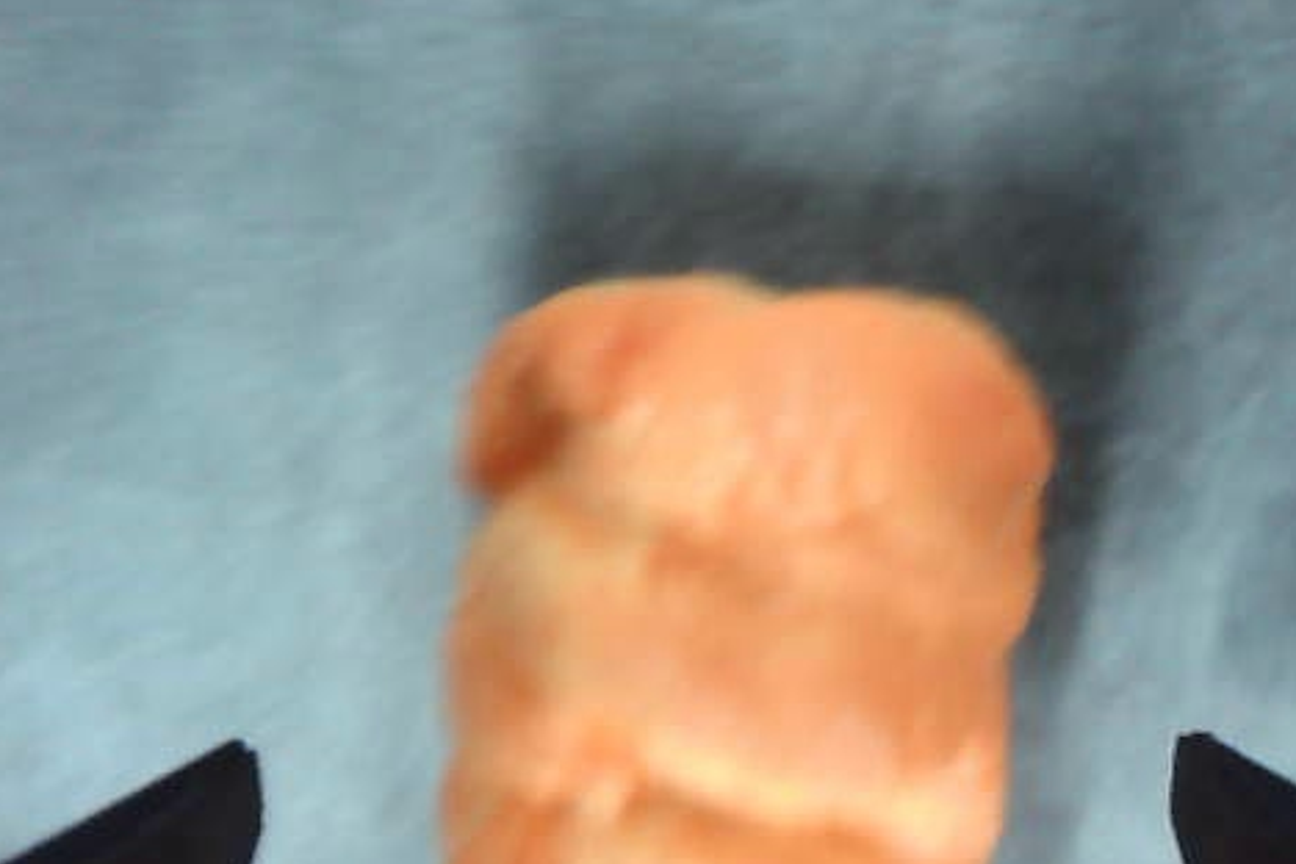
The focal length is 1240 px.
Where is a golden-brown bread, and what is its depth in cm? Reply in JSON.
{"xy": [732, 732], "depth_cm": 10.4}
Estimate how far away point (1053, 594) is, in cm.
14.5
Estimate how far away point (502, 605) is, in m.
0.114
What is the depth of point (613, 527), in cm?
10.9
